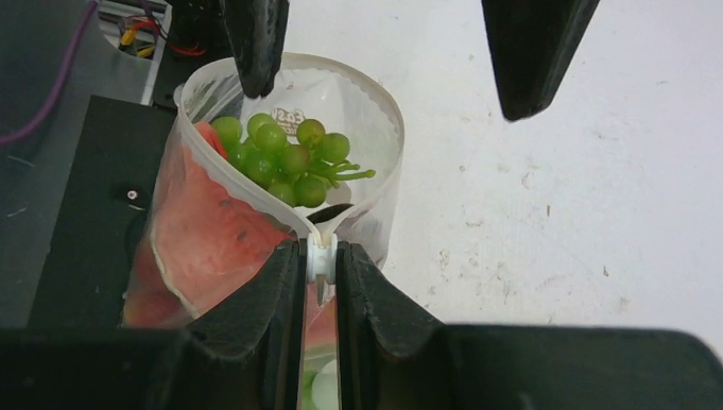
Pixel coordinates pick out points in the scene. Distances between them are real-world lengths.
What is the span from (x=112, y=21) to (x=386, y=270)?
0.36 meters

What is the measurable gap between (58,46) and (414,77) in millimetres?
361

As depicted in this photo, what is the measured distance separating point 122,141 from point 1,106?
0.11 m

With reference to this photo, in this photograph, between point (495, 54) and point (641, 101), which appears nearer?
point (495, 54)

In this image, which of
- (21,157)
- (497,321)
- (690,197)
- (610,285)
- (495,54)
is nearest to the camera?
(495,54)

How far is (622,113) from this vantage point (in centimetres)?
58.2

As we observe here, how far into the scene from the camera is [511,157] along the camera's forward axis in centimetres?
52.5

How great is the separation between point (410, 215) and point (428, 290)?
7.7 centimetres

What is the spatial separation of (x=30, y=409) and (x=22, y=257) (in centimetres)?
43.4

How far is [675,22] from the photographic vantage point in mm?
641

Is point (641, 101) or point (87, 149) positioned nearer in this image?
point (87, 149)

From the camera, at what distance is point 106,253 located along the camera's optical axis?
0.39 meters

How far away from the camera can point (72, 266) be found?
0.38 meters

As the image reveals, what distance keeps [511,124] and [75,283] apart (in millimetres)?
470

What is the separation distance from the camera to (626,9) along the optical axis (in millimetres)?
624

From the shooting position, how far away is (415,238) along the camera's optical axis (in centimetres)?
47.3

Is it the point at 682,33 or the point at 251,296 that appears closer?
the point at 251,296

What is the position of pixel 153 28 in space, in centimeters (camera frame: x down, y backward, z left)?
(-17.4, -43.6, 20.5)

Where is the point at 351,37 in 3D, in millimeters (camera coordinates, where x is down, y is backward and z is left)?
(-184, -504, 11)

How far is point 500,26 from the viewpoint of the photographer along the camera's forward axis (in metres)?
0.14

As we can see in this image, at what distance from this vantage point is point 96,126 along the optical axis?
0.41 meters

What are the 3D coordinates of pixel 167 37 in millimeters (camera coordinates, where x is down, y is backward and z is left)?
(-165, -437, 191)

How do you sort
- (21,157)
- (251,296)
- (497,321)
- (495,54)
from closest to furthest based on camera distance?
(251,296) → (495,54) → (21,157) → (497,321)
